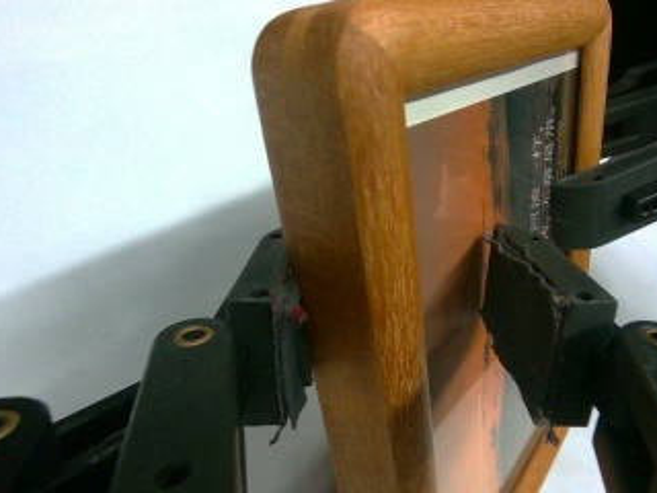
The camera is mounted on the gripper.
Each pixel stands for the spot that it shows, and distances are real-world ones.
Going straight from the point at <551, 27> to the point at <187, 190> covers seven inches.
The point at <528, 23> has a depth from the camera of three inches.
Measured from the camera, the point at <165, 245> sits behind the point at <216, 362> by five inches.
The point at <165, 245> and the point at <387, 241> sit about six inches from each other.
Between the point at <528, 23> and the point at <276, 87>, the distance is two inches.
